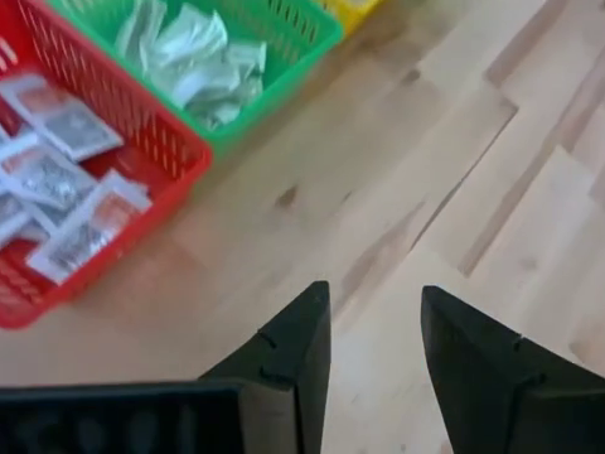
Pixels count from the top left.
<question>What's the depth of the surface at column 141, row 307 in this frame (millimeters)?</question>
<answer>233</answer>
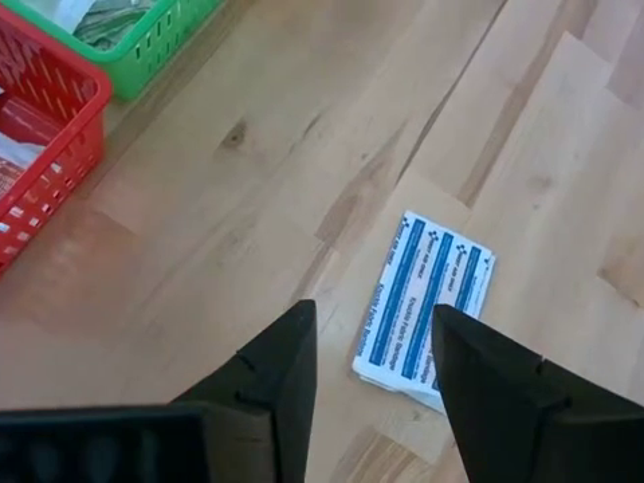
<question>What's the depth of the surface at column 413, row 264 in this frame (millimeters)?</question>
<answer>227</answer>
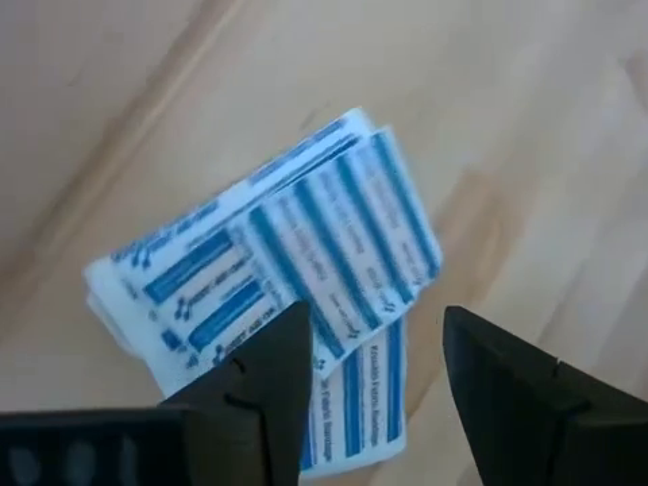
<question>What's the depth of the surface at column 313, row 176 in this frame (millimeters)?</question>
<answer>136</answer>
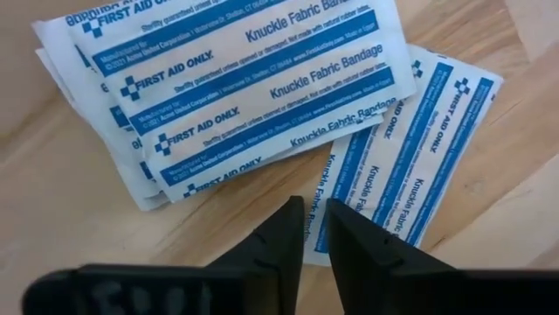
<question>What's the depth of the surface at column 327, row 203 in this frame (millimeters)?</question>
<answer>100</answer>
